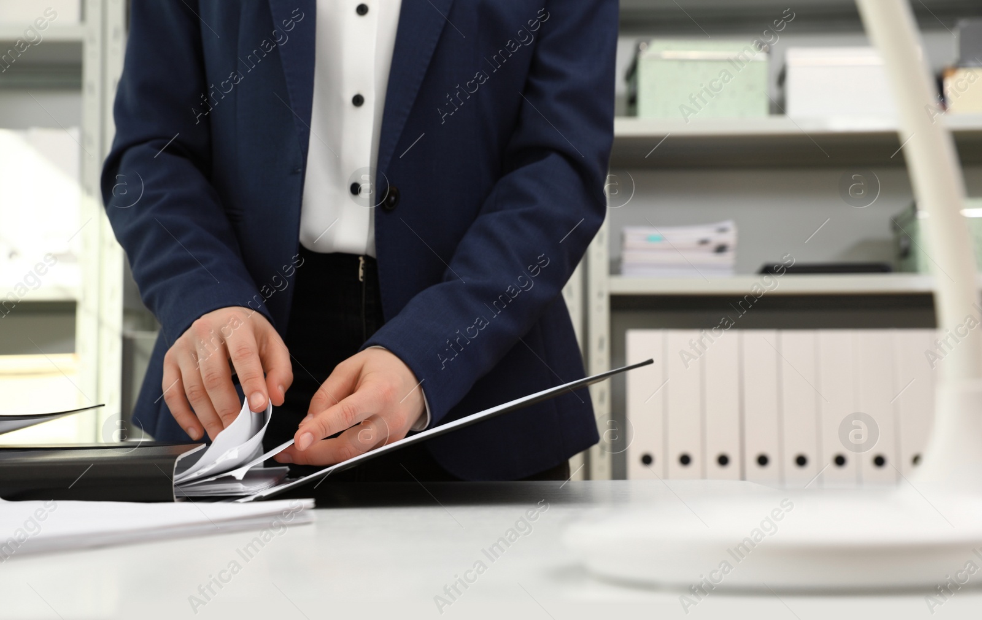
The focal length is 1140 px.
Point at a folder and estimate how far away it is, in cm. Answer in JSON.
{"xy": [760, 406], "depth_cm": 220.6}
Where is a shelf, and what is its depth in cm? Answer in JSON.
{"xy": [783, 285], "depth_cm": 225.9}
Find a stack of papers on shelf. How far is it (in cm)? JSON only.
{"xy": [680, 250], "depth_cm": 231.0}
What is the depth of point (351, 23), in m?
1.49
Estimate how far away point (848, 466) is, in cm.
221.9
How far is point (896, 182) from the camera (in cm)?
255.6
